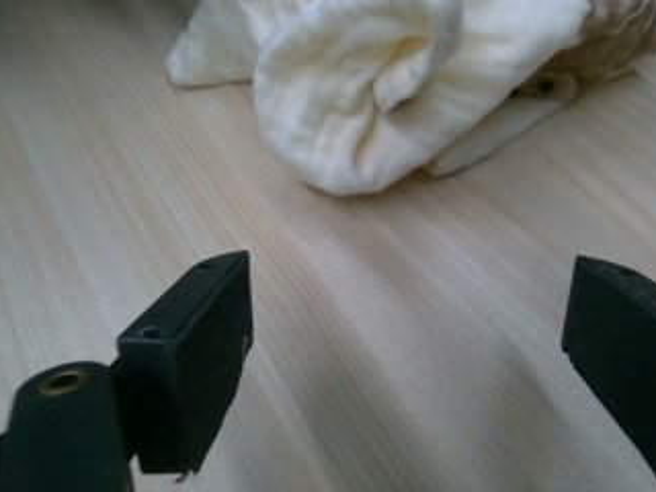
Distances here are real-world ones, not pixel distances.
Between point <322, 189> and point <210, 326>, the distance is 9 centimeters.
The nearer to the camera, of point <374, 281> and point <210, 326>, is point <210, 326>.
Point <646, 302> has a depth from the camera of 7 centimeters.
